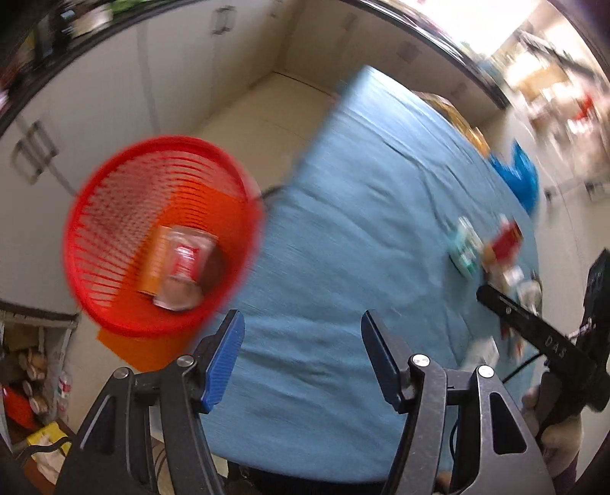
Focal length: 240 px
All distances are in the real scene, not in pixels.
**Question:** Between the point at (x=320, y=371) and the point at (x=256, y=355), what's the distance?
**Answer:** I'd say 58 mm.

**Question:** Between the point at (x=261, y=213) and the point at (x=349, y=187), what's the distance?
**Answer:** I'd say 106 mm.

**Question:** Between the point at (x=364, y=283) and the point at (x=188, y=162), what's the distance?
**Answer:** I'd say 232 mm.

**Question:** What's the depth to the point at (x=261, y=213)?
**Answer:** About 212 mm from the camera.

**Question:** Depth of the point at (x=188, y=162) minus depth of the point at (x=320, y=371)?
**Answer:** I'd say 43 mm.

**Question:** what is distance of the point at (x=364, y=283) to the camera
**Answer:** Close to 223 mm.

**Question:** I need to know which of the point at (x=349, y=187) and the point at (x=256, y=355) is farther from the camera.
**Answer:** The point at (x=349, y=187) is more distant.

